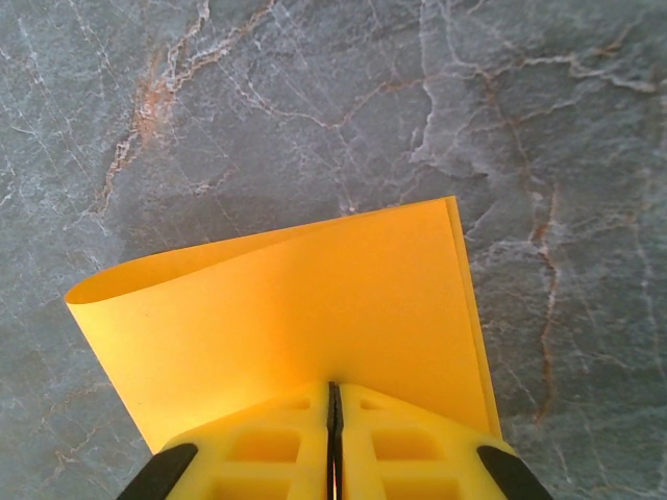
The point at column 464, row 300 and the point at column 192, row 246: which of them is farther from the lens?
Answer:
The point at column 192, row 246
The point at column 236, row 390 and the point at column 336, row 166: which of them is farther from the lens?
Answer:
The point at column 236, row 390
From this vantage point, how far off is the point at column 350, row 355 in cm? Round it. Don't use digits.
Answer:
Eight centimetres
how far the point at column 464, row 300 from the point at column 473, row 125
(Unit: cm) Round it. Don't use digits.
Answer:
Three centimetres
